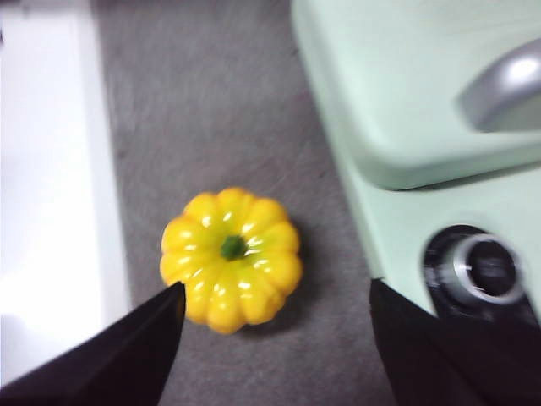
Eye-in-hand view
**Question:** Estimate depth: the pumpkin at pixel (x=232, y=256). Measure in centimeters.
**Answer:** 20.0 cm

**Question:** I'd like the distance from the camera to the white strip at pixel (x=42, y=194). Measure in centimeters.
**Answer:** 26.4 cm

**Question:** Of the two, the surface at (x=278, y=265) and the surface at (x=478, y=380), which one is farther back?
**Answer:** the surface at (x=278, y=265)

